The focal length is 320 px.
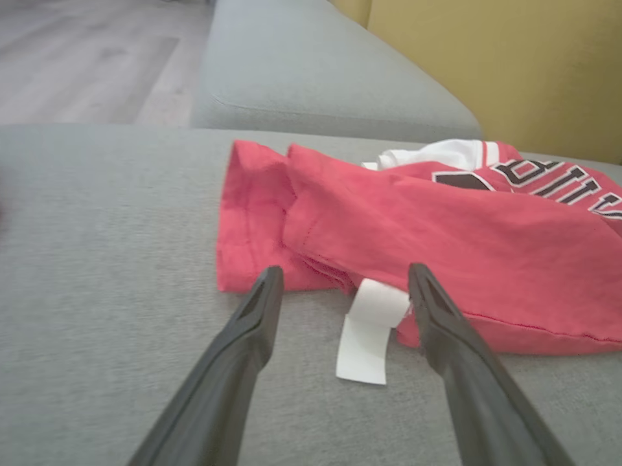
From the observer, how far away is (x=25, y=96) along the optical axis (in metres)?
1.170

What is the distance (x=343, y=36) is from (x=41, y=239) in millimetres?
926

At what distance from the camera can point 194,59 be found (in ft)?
5.699

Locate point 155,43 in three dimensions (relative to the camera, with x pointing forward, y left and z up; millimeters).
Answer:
(1846, 851, 1047)

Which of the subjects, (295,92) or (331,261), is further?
(295,92)

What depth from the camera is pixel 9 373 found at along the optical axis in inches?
5.60

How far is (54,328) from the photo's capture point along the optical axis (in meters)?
0.159

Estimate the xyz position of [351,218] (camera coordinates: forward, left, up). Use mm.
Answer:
(161, -21, 7)

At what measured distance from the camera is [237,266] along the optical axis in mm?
169

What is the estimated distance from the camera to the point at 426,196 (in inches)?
7.45

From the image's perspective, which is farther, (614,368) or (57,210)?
(57,210)

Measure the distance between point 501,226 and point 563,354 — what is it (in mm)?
86

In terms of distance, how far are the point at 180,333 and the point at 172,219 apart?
9.1cm

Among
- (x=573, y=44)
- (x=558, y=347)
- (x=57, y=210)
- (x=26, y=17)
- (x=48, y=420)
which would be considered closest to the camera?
(x=48, y=420)

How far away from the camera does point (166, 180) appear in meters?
0.263

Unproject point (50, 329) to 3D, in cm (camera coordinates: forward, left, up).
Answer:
(15.9, 12.5, -4.7)

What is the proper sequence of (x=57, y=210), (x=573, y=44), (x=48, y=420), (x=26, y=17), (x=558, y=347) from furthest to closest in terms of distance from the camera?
(x=26, y=17), (x=573, y=44), (x=57, y=210), (x=558, y=347), (x=48, y=420)

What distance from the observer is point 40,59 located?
1.449 m

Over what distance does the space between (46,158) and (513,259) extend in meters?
0.360

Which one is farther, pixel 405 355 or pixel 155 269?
pixel 155 269

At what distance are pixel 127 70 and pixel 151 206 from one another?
62.49 inches

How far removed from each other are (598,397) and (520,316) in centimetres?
6.6

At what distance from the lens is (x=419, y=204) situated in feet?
0.619
